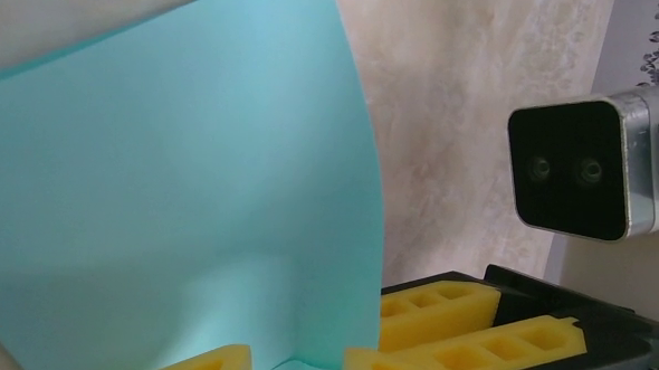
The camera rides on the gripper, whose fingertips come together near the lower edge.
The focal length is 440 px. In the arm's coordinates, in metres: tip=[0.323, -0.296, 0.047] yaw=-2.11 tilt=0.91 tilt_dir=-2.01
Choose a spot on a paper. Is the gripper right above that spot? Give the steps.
Paper: at (163, 188)
Spot straight below the gripper: (204, 314)
Error right in the picture ≈ -0.006 m
Error up in the picture ≈ 0.036 m
Picture right, in the arm's axes = (cos(yaw), sin(yaw)) = (cos(-2.11), sin(-2.11)) = (-0.513, -0.858)
Picture up, in the arm's axes = (-sin(yaw), cos(yaw)) = (0.858, -0.513)
Move = error right · picture right + error up · picture up = -0.006 · (-0.513, -0.858) + 0.036 · (0.858, -0.513) = (0.034, -0.013) m
Target = tip + move = (0.323, -0.296) + (0.034, -0.013) = (0.357, -0.309) m
Distance to move = √(0.034² + (-0.013)²) = 0.036 m
Lined up (within 0.02 m)? 0.036 ≥ 0.02, so no
